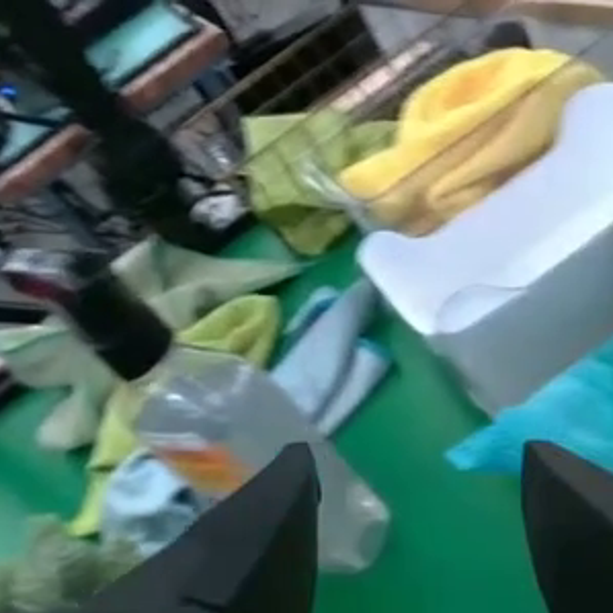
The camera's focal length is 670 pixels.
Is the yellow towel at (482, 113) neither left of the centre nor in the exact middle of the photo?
yes
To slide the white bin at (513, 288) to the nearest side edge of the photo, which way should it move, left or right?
right
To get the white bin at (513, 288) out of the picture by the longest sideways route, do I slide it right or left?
left
